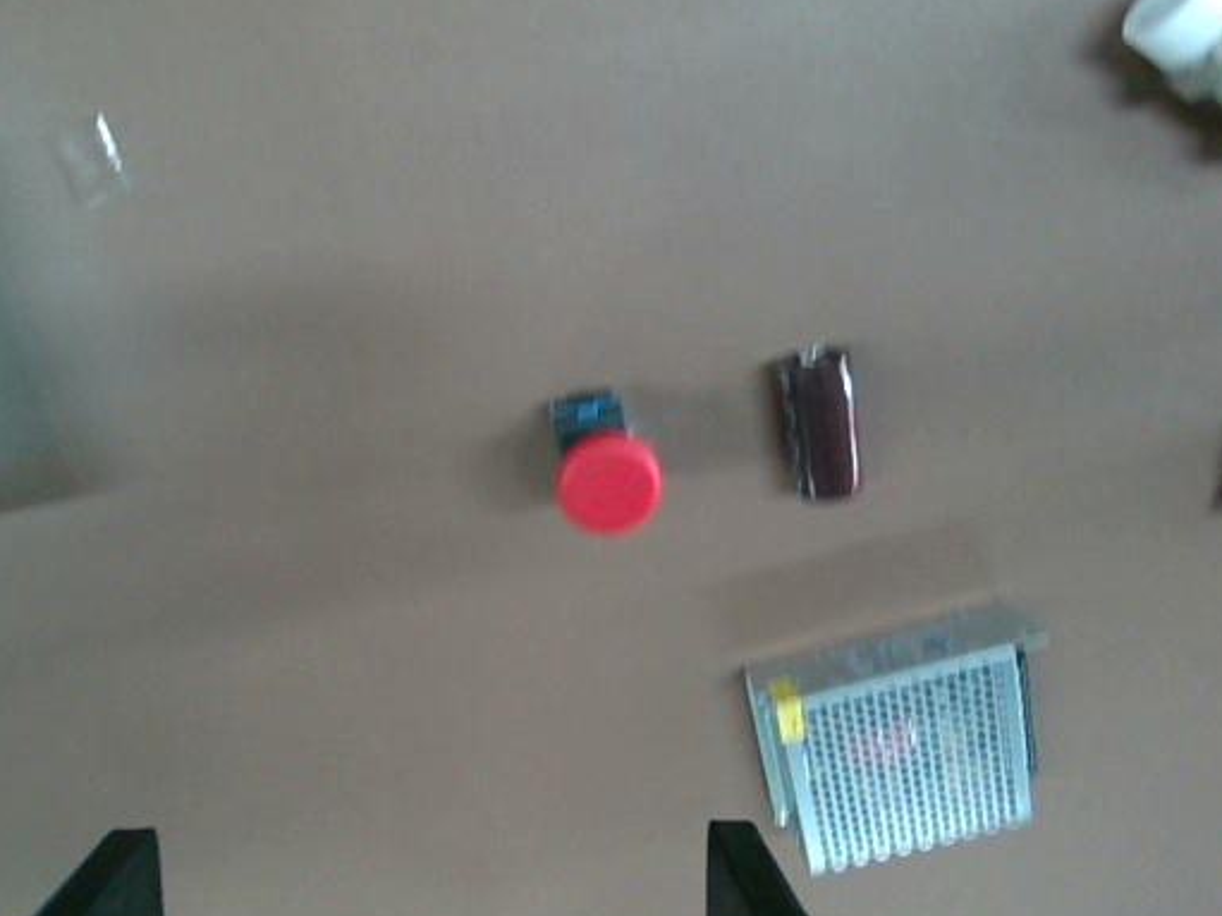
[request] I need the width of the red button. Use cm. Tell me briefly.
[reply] Around 3.7 cm, I'd say.
